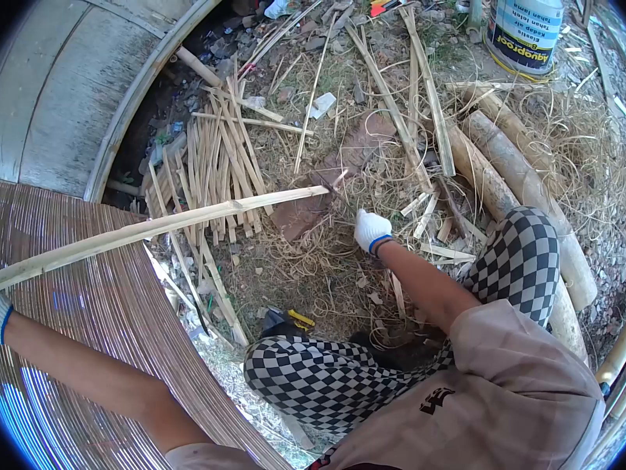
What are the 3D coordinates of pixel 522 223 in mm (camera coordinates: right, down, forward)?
(276, -15, 226)

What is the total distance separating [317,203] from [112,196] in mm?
1413

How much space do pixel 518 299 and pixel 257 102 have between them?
3.605 ft

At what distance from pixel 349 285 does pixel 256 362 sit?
1.304 feet

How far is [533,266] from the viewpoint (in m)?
0.21

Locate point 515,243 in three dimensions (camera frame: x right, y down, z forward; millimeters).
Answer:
(265, 12, 232)

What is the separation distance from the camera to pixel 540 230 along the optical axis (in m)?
0.21

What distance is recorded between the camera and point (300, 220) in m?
0.76

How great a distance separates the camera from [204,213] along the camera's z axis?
373 millimetres

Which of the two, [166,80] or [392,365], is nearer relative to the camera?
[392,365]

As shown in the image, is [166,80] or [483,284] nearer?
[483,284]

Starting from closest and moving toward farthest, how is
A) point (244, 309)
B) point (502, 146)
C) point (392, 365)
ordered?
1. point (502, 146)
2. point (392, 365)
3. point (244, 309)

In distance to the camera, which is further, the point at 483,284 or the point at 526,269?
the point at 483,284

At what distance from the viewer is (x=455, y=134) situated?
0.54 m

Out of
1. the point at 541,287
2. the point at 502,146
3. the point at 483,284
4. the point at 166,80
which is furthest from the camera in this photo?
the point at 166,80

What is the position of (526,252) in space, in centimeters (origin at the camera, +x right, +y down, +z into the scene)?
(27.5, 2.4, 21.8)

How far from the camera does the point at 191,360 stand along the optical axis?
73.8 centimetres

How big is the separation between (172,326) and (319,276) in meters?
0.64

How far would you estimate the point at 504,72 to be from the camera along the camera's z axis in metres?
0.52

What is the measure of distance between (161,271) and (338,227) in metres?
0.93

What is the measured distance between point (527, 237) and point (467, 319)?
0.13 metres

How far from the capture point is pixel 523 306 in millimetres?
226

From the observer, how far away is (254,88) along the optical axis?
3.548ft
